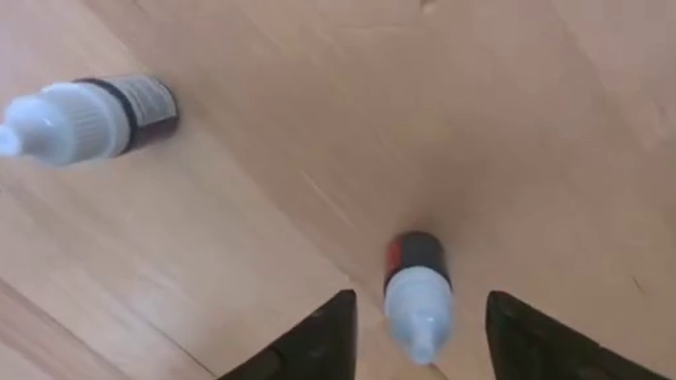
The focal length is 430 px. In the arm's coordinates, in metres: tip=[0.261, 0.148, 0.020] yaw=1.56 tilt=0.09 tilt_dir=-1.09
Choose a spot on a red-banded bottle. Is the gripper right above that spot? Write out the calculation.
Red-banded bottle: at (417, 293)
Where the gripper would land: (433, 310)
Error right in the picture ≈ -0.004 m
Error up in the picture ≈ 0.006 m
Picture right, in the arm's axes = (cos(yaw), sin(yaw)) = (cos(1.56), sin(1.56)) = (0.011, 1.000)
Picture up, in the arm's axes = (-sin(yaw), cos(yaw)) = (-1.000, 0.011)
Move = error right * picture right + error up * picture up = -0.004 * (0.011, 1.000) + 0.006 * (-1.000, 0.011) = (-0.006, -0.004) m
Target = tip + move = (0.261, 0.148) + (-0.006, -0.004) = (0.255, 0.144) m
Length of the move = sqrt((-0.006)^2 + (-0.004)^2) = 0.007 m
Lined up (within 0.02 m)? 0.007 < 0.02, so yes
